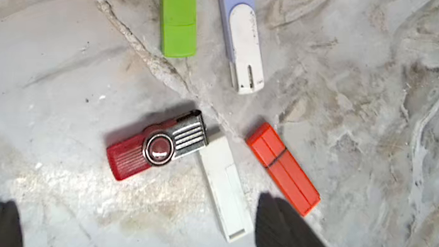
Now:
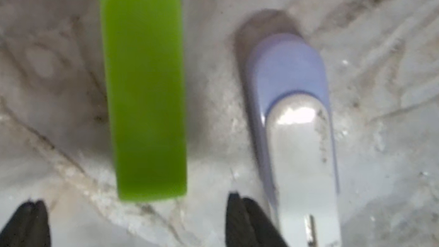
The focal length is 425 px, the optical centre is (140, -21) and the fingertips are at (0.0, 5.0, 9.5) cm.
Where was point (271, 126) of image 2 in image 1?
[231, 19]
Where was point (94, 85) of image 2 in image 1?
[152, 2]
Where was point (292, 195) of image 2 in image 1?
[241, 53]
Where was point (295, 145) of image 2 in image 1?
[241, 27]
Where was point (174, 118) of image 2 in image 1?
[191, 15]
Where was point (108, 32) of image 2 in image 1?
out of view
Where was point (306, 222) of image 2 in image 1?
[247, 69]
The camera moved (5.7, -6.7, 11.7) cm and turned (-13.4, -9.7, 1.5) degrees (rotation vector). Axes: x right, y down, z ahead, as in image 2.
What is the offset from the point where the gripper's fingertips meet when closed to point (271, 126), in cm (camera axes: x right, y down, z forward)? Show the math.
Match in image 1: (231, 19)
Lens distortion: small
With the camera's turn undone = (231, 19) rotated by (13.4, 9.7, -1.5) degrees = (311, -85)
Parallax in y = -85 − 126 = -211 px
Pixels from centre = -85 − (-21) = -64 px
Depth = (focal length × move down − pixels from centre × move ahead) / parallax = (425 × (-6.7) − (-64) × 11.7) / (-211) = (-2847.5 − (-748.8)) / (-211) = -2098.7 / (-211) = 9.9 cm
Right of the camera ≈ 3.1 cm
Down from the camera ≈ 3.2 cm
From the fingertips = (right, down, depth) − fingertips = (3.1, 3.2, 9.9) − (0.0, 5.0, 9.5) = (3.1, -1.8, 0.4) cm
Would the fingertips close on that exact spot? maybe
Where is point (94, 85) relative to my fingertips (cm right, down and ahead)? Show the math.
Match in image 1: (152, 2)
Lens distortion: small
With the camera's turn undone = (152, 2) rotated by (13.4, 9.7, -1.5) degrees = (225, -100)
Parallax in y = -100 − 85 = -185 px
Pixels from centre = -100 − (-21) = -79 px
Depth = (focal length × move down − pixels from centre × move ahead) / parallax = (425 × (-6.7) − (-79) × 11.7) / (-185) = (-2847.5 − (-924.3)) / (-185) = -1923.2 / (-185) = 10.4 cm
Right of the camera ≈ -1.1 cm
Down from the camera ≈ 2.4 cm
From the fingertips = (right, down, depth) − fingertips = (-1.1, 2.4, 10.4) − (0.0, 5.0, 9.5) = (-1.1, -2.6, 0.9) cm
Would the fingertips close on that exact spot? no
